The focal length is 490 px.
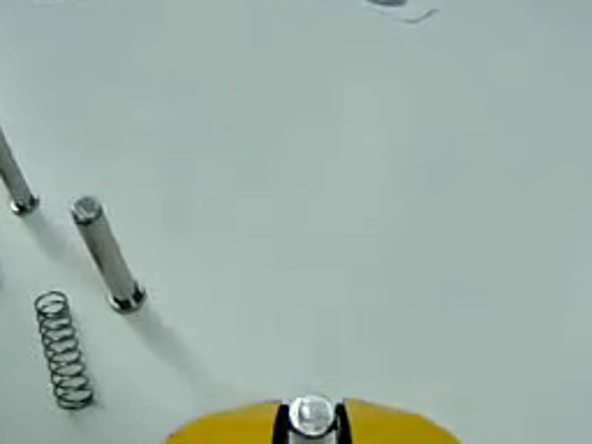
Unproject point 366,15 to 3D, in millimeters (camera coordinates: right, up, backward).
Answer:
(61, 179, -393)

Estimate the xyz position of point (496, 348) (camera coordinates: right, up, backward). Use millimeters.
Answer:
(81, -53, -184)

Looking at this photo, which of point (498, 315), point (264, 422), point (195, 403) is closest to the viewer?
point (264, 422)

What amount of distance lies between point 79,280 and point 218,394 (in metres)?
0.09

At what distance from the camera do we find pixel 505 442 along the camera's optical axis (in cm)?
15.7

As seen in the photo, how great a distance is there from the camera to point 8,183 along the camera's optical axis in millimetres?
224

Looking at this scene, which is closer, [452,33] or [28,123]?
[28,123]

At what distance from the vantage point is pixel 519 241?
0.22 m

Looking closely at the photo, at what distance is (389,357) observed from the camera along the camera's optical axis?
185 millimetres

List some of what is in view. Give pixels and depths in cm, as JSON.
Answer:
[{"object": "end pin", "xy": [308, 419], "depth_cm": 12.1}]

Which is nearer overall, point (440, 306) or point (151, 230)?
point (440, 306)

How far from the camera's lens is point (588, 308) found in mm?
192

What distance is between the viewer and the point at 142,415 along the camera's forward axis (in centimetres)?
16.9

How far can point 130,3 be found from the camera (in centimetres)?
42.6

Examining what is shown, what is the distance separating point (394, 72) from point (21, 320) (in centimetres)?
27.9

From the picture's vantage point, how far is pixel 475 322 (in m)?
0.19

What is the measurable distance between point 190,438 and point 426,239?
6.45 inches

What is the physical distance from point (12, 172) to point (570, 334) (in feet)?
0.91
